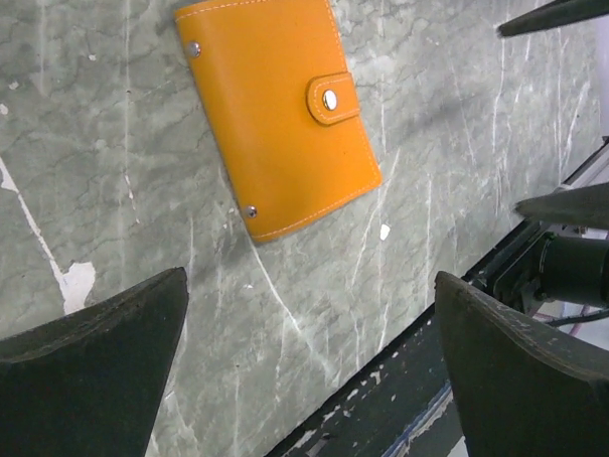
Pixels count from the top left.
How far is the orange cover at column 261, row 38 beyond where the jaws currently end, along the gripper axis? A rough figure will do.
Approx. 10 cm.
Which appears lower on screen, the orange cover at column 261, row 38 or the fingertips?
The fingertips.
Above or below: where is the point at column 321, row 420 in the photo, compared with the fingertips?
Below.
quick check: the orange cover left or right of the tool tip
Left.
